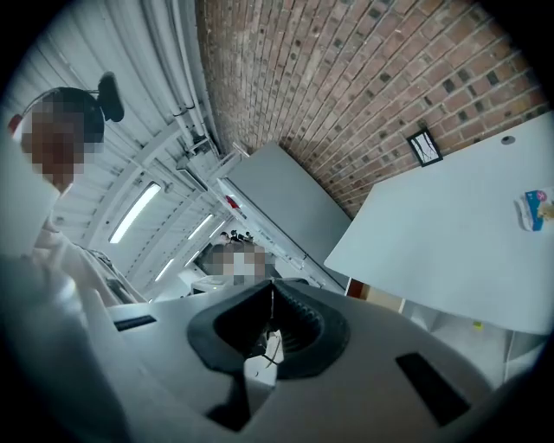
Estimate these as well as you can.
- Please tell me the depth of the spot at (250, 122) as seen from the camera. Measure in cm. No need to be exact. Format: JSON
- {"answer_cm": 109}
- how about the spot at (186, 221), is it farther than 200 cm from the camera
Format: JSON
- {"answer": true}
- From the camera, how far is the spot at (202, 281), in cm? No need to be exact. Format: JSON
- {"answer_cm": 20}
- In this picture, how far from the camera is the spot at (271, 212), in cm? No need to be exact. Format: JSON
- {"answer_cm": 92}
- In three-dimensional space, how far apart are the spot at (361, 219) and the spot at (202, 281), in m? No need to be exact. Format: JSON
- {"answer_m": 0.70}
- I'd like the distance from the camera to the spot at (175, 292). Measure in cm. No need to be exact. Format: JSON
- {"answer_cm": 412}
